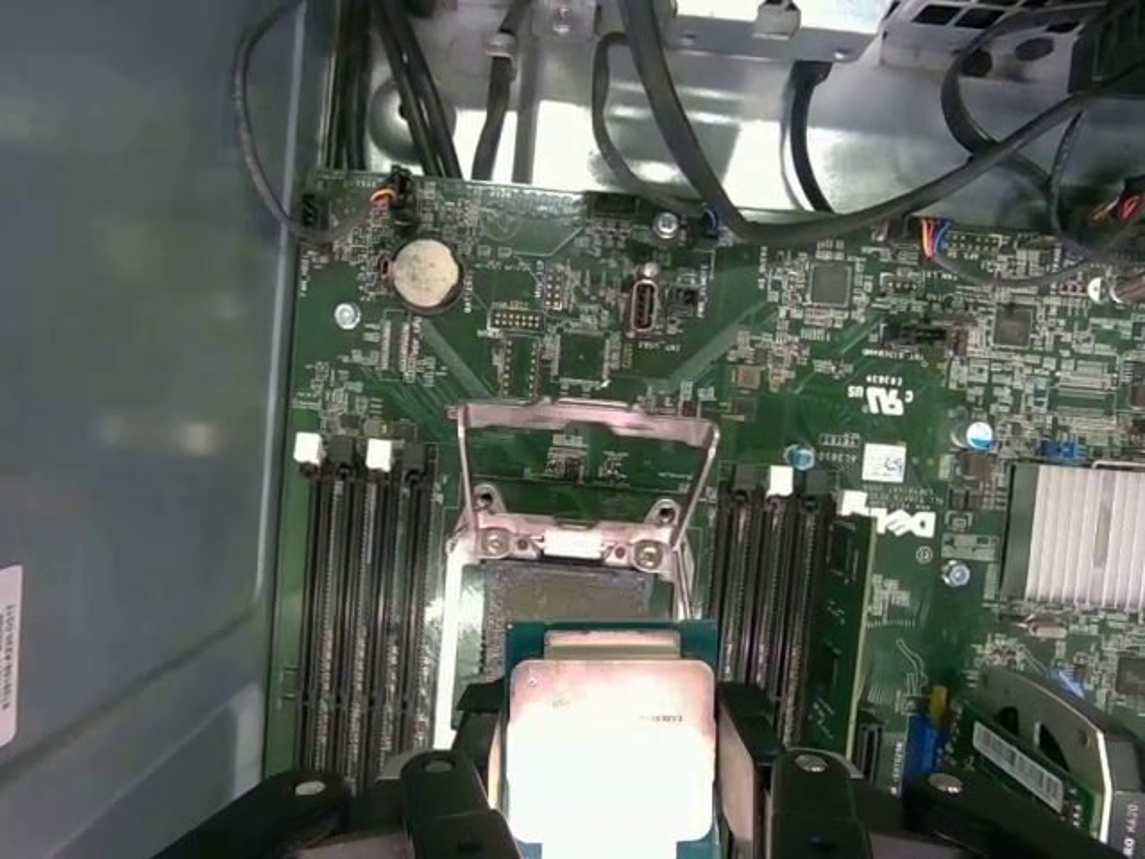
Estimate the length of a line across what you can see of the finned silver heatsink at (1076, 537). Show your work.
Real size ≈ 4.1 cm
Edges: (1072, 605), (1082, 467)
Size in the image = √((1082 - 1072)² + (605 - 467)²) = 138 px
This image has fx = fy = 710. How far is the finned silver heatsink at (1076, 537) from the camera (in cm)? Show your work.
Distance = focal length · real size / size in the image = 710 · 4.1 / 138 = 21.1 cm
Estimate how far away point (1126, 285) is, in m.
0.21
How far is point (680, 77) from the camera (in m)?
0.23
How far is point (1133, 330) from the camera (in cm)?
21.9
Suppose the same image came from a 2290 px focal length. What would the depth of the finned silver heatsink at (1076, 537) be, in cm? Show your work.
Distance = focal length · real size / size in the image = 2290 · 4.1 / 138 = 68.0 cm
